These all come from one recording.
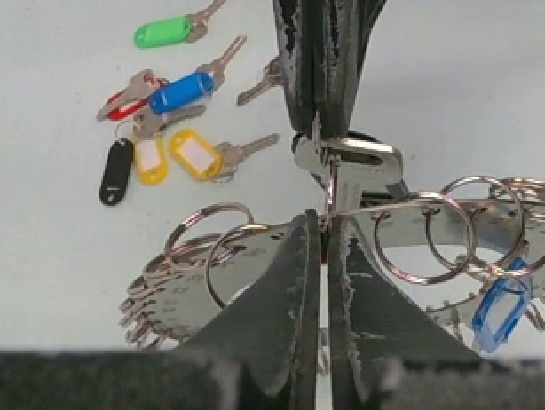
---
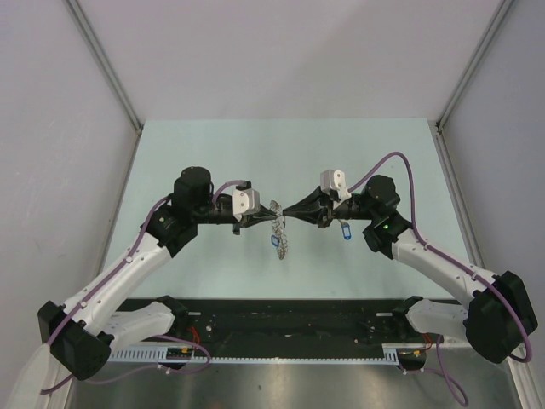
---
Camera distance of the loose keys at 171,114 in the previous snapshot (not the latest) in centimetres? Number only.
50.2
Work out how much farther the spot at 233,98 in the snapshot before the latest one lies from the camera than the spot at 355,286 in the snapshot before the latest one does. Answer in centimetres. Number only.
39.2
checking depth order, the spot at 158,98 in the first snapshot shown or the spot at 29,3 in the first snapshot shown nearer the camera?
spot at 158,98 in the first snapshot shown
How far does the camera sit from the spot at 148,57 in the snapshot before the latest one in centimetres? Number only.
53.3
